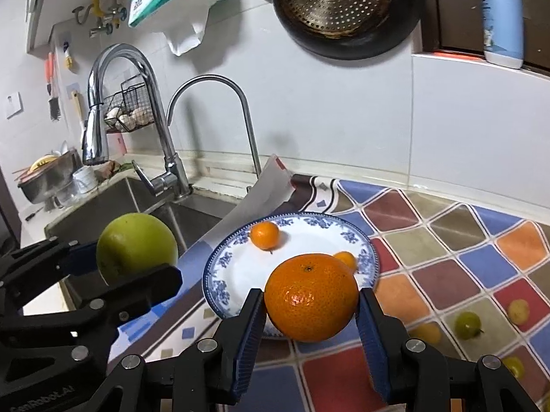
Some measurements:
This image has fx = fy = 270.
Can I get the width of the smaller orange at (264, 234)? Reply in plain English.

roughly 4.0 cm

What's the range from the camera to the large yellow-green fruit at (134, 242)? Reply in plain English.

It's roughly 11.2 cm from the lens.

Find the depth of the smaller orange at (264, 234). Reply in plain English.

34.7 cm from the camera.

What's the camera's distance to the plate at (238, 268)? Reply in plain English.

I'd estimate 33.6 cm.

